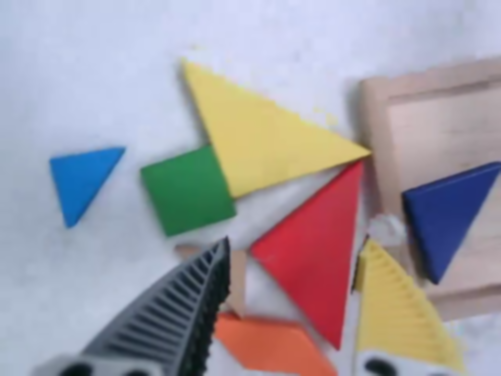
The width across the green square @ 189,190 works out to 36 mm.
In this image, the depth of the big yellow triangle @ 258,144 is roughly 166 mm.
